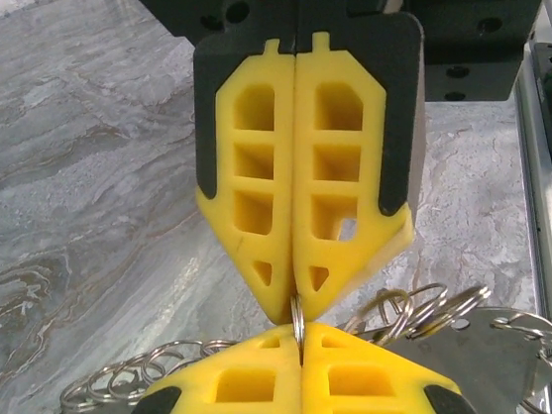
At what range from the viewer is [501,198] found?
0.870 ft

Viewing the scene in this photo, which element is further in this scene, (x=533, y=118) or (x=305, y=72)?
(x=533, y=118)

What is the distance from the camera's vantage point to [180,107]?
1.249 ft

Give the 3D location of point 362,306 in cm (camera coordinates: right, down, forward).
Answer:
(4.8, 5.6, 21.6)

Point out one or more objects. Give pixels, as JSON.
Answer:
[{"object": "keyring", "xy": [420, 311]}]

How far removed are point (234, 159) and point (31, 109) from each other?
39.8cm

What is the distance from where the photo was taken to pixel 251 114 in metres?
0.09

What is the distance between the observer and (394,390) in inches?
2.49

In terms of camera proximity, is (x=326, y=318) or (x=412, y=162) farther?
(x=326, y=318)

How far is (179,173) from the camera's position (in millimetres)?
311

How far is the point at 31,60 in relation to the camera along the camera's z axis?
18.97 inches

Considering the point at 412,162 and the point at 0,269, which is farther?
the point at 0,269

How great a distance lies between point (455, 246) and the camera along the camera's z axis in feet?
0.79

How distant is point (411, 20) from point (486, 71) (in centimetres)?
5.1

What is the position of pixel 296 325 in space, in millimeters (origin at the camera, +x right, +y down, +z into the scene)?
(5, 26, 86)

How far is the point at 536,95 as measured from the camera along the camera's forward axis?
35.2 cm

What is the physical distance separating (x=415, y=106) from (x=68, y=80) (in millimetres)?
462
